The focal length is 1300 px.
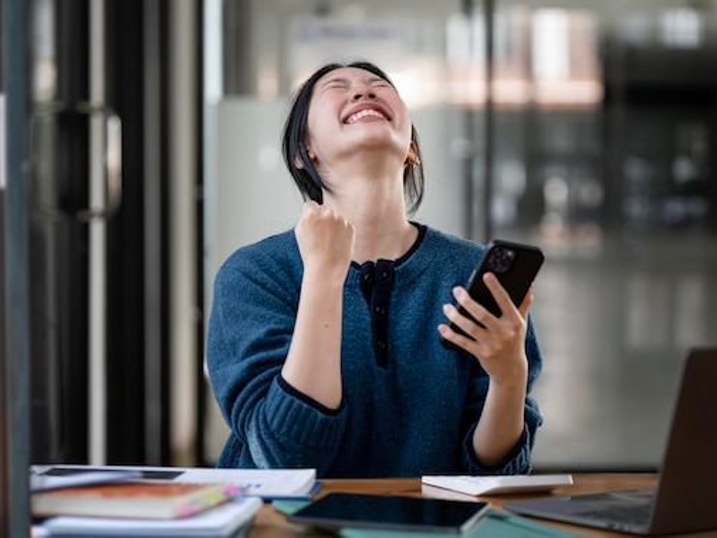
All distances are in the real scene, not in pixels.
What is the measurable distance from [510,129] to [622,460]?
4.78 feet

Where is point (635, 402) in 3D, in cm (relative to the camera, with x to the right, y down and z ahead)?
(116, 56, 546)

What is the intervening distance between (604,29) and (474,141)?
2.35 feet

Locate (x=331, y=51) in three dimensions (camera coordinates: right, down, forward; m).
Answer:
(-0.11, -0.89, 5.34)

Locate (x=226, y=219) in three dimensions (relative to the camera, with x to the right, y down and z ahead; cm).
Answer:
(-51, -19, 503)

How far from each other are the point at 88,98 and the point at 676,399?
10.7ft

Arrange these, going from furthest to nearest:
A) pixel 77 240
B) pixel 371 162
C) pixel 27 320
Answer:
pixel 77 240 → pixel 371 162 → pixel 27 320

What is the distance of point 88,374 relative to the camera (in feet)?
14.2

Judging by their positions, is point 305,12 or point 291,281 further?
point 305,12

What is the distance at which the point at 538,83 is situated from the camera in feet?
17.7

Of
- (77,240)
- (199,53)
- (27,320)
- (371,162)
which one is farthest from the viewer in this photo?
(199,53)

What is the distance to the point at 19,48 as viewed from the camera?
1.04m

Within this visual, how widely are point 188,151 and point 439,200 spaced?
1010 mm

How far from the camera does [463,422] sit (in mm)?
2010

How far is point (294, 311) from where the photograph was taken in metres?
2.00

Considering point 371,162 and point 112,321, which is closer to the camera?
point 371,162

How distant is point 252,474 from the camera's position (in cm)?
163

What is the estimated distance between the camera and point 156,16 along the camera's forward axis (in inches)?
197

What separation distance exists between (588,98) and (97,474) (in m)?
4.30

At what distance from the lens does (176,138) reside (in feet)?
16.8

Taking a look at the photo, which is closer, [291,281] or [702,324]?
[291,281]

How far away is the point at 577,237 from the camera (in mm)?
5436

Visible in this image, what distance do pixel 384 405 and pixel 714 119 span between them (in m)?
3.82
